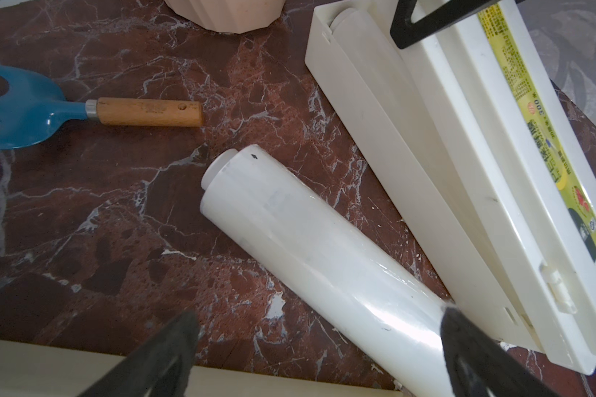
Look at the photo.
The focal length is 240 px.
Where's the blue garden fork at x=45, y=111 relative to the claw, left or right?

left

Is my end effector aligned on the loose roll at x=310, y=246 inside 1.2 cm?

no

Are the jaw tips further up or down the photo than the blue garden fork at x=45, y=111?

down

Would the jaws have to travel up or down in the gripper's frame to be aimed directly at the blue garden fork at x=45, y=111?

up

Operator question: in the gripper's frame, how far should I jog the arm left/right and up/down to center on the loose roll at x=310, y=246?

left: 5 mm and down: 27 mm

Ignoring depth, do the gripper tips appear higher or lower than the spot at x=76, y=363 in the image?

higher

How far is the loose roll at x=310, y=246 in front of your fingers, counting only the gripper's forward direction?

about 74 mm

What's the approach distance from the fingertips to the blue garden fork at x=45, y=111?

about 137 mm

